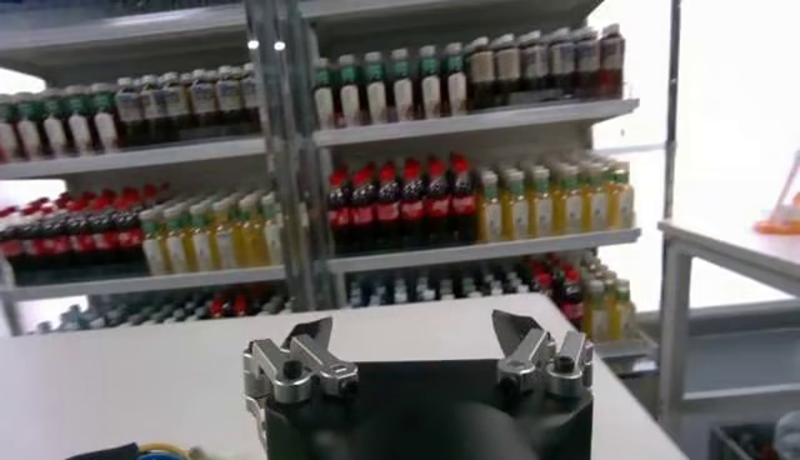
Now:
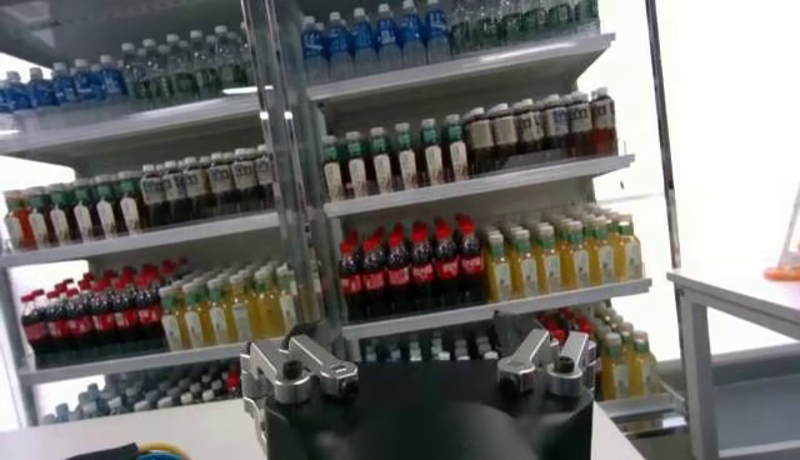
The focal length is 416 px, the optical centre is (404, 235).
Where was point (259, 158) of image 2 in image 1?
[245, 78]
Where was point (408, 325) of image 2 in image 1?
[394, 261]
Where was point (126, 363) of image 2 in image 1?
[108, 285]
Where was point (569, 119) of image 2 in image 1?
[576, 57]
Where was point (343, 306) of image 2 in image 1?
[329, 239]
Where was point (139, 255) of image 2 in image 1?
[117, 176]
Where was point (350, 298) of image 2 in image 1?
[337, 230]
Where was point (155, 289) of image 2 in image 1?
[136, 212]
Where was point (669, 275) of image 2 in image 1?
[660, 225]
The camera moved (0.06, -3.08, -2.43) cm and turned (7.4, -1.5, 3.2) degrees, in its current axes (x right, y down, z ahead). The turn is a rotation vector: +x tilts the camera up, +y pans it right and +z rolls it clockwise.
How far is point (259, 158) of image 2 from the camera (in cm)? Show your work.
Same point in image 1: (245, 78)
Lens distortion: small
Corrected for the turn = (245, 78) rotated by (-7.4, 1.5, -3.2) degrees = (256, 146)
Parallax in y = 146 − 158 = -12 px
Pixels from centre = 146 − 235 = -89 px
Depth = (focal length × move down − pixels from centre × move ahead) ÷ parallax = (416 × (-3.08) − (-89) × (-2.43)) ÷ (-12) = (-1281.28 − 216.27) ÷ (-12) = -1497.55 ÷ (-12) = 124.8 cm
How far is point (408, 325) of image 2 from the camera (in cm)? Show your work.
Same point in image 1: (394, 261)
Lens distortion: small
Corrected for the turn = (394, 261) rotated by (-7.4, 1.5, -3.2) degrees = (408, 316)
Parallax in y = 316 − 325 = -9 px, too small to triangulate
Depth by eye ≈ 117.2 cm
